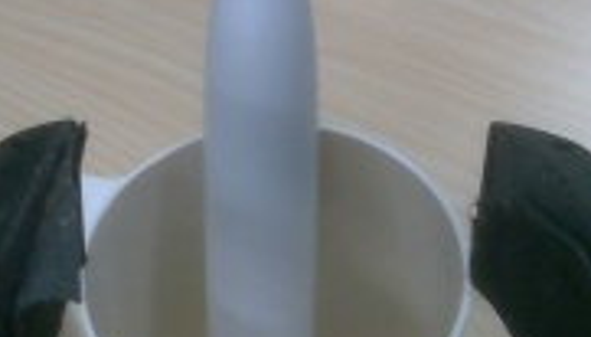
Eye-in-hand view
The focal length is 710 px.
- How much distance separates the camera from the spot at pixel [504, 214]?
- Roughly 0.096m
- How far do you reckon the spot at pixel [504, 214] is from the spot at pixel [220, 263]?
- Roughly 0.073m
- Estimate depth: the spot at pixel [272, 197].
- Roughly 0.146m
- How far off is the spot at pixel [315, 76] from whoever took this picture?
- Roughly 0.144m
